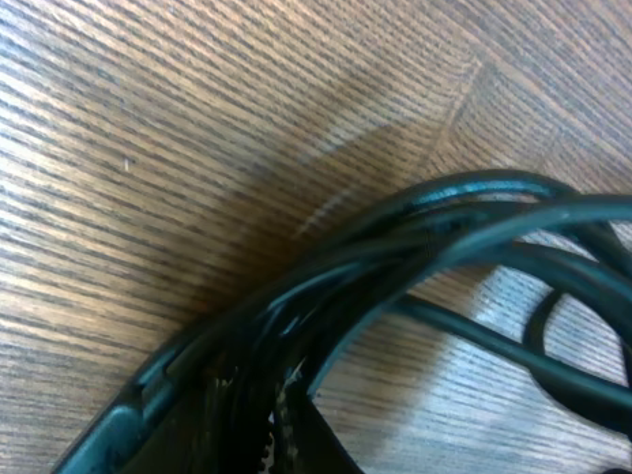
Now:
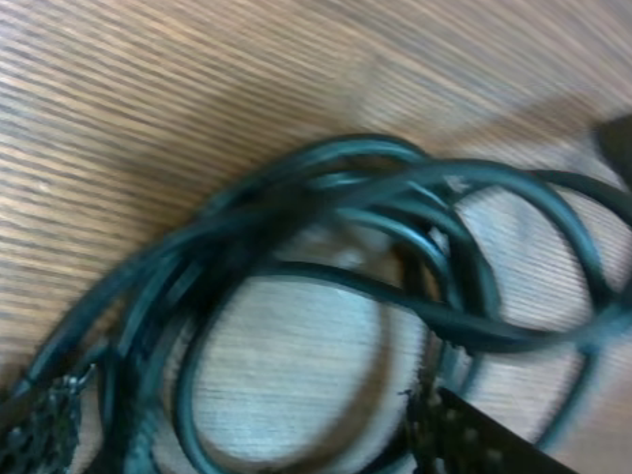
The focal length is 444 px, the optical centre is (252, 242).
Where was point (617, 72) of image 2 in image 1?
out of view
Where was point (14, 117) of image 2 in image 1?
[107, 84]
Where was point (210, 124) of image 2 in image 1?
[310, 118]
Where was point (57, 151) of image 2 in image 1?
[148, 128]
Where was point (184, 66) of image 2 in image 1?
[294, 50]
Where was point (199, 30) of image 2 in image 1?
[316, 12]
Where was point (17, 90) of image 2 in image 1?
[115, 53]
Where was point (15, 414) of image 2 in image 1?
on the gripper
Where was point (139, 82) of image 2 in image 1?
[245, 61]
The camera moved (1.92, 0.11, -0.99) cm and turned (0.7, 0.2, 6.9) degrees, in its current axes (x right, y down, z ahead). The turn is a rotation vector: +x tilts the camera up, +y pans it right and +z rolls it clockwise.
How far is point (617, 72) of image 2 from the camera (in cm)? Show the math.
Same point in image 1: out of view, so can't triangulate
Depth by eye ≈ 16.1 cm
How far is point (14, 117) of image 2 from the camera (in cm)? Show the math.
Same point in image 1: (107, 84)
Lens distortion: small
Without the rotation = (107, 84) rotated by (-0.7, -0.2, -6.9) degrees = (88, 108)
Shift in x = 88 - 14 = 74 px
Pixels from centre = 88 - 252 = -164 px
Depth = (focal length · move right - pixels from centre · move ahead) / shift = (444 · 1.92 - (-164) · (-0.99)) / 74 = (852.48 - 162.36) / 74 = 690.12 / 74 = 9.3 cm
